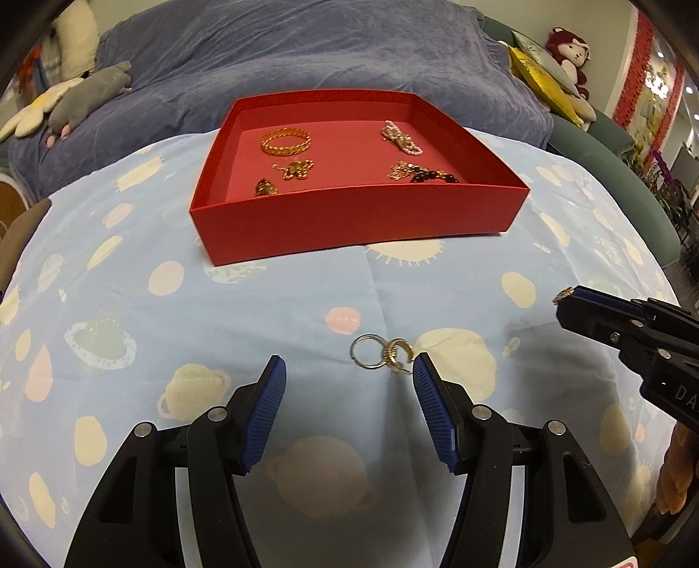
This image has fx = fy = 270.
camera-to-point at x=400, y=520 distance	92 millimeters.
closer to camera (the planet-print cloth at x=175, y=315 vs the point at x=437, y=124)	The planet-print cloth at x=175, y=315.
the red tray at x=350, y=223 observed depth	166 millimeters.
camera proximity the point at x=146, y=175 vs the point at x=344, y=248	The point at x=344, y=248.
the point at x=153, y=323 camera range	136 millimeters.
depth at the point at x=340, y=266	174 millimeters.
